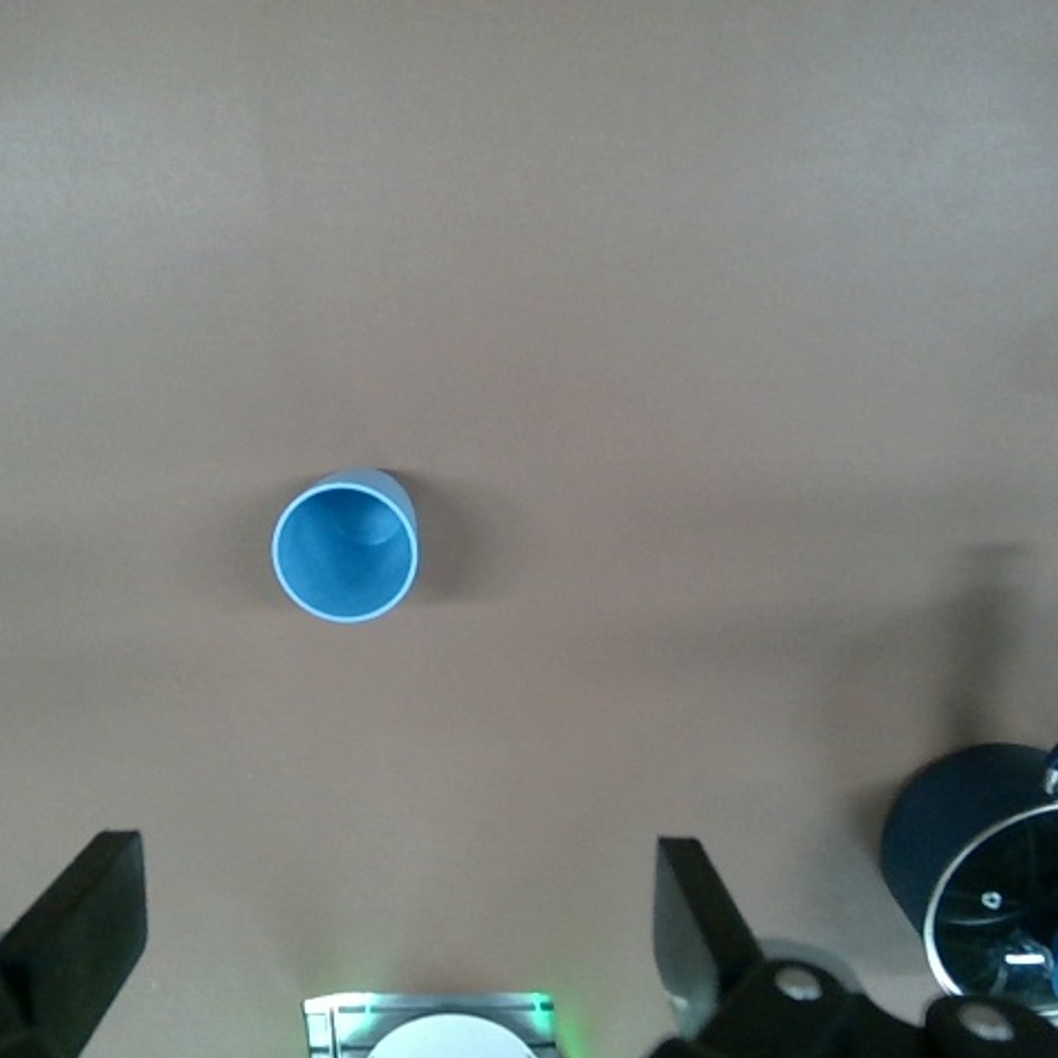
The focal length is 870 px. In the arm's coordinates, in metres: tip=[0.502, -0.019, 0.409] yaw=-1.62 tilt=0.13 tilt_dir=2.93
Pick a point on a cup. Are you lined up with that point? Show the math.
Cup: pixel (348, 536)
Spot straight below the gripper: (455, 477)
Gap right in the picture ≈ -0.071 m
Gap up in the picture ≈ -0.039 m
Picture right, in the arm's axes = (cos(yaw), sin(yaw)) = (cos(-1.62), sin(-1.62)) = (-0.049, -0.999)
Picture up, in the arm's axes = (-sin(yaw), cos(yaw)) = (0.999, -0.049)
Move = gap right · picture right + gap up · picture up = -0.071 · (-0.049, -0.999) + (-0.039) · (0.999, -0.049) = (-0.035, 0.073) m
New position = tip + move = (0.502, -0.019) + (-0.035, 0.073) = (0.467, 0.054) m
Length of the move = √((-0.035)² + 0.073²) = 0.081 m
Lined up (within 0.02 m)? 0.081 ≥ 0.02, so no
